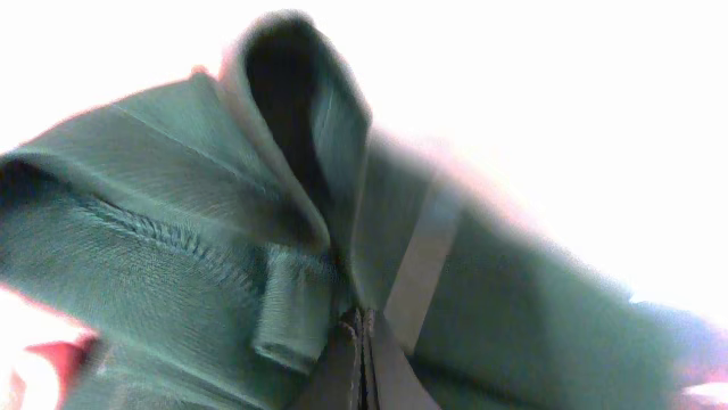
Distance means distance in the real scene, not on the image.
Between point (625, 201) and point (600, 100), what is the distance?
0.09 metres

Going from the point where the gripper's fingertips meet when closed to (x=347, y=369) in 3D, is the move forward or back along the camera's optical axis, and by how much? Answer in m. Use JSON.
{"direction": "back", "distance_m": 0.031}

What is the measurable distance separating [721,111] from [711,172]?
2.61 inches

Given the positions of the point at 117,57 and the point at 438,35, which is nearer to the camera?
the point at 117,57

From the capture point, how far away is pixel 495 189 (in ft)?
0.92

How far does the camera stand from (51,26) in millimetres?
218

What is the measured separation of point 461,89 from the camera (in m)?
0.31

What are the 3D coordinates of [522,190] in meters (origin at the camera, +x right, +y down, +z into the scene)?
(0.128, -0.010, 0.290)

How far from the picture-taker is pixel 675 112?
0.30m

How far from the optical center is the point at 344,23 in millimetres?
299

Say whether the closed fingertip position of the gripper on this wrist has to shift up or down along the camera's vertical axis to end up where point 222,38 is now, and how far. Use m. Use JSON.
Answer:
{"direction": "up", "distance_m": 0.149}

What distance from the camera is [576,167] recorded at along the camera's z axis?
32.0 centimetres

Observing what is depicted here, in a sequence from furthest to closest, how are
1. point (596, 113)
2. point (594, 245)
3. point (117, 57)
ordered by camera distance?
point (596, 113), point (594, 245), point (117, 57)

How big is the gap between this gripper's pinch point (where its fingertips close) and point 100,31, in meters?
0.25

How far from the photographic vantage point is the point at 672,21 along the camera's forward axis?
0.26 meters

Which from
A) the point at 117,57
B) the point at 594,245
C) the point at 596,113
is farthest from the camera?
the point at 596,113

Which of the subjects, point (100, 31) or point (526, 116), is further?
point (526, 116)

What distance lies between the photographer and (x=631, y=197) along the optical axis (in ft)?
1.07

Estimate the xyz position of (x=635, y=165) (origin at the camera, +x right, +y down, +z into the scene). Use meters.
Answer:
(0.257, -0.035, 0.342)

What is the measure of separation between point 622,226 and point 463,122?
16.2 centimetres

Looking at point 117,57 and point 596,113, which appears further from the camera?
point 596,113

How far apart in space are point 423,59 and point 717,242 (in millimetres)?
315

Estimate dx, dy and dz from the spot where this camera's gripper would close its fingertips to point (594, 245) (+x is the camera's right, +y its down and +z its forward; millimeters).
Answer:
(185, -2, 195)

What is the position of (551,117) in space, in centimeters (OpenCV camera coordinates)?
(17.5, -7.8, 33.7)

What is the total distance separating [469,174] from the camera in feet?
0.91

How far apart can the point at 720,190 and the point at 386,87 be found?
12.77 inches

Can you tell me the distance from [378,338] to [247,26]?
25.8 cm
